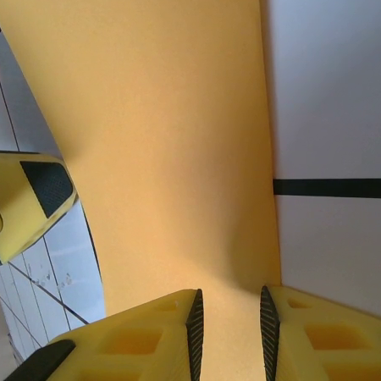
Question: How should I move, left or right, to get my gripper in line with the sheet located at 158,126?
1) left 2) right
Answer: 1

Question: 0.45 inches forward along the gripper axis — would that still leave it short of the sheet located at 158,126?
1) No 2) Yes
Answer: 2

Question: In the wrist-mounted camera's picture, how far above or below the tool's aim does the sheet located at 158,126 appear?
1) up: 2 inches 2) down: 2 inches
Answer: 1

